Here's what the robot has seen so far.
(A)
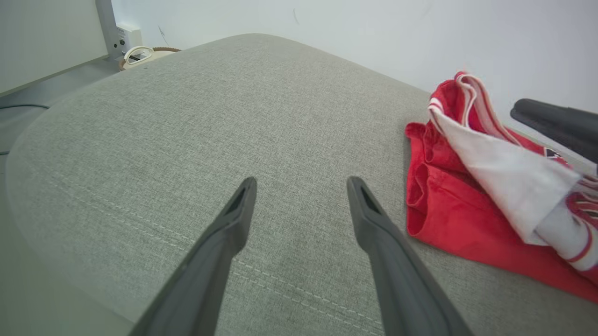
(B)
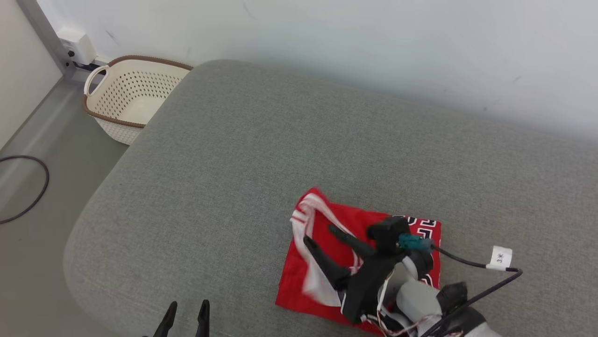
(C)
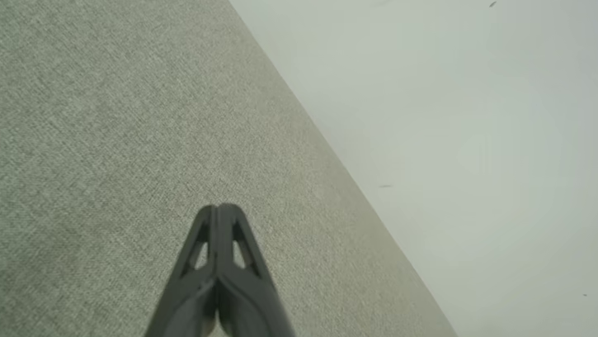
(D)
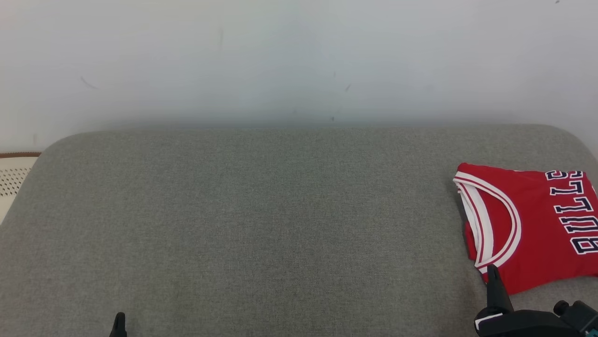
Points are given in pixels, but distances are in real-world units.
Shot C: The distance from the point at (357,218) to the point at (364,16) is 30 cm.
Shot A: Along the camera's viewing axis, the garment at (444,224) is 17 cm out.
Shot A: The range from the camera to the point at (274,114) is 23 cm.
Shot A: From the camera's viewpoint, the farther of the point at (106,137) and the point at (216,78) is the point at (216,78).
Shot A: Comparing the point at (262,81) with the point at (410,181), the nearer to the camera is the point at (410,181).
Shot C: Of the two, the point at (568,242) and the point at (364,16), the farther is the point at (568,242).
